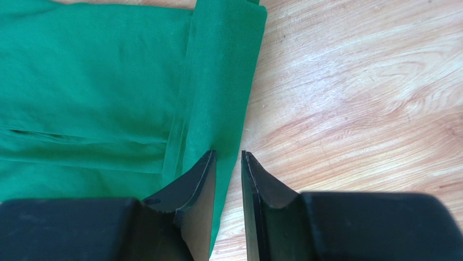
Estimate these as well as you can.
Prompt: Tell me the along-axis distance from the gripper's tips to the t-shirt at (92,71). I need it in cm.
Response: about 7.3cm

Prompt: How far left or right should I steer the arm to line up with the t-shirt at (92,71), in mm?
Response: 109mm left

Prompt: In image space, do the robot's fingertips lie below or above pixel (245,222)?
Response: above

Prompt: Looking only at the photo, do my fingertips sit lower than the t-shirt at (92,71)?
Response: yes

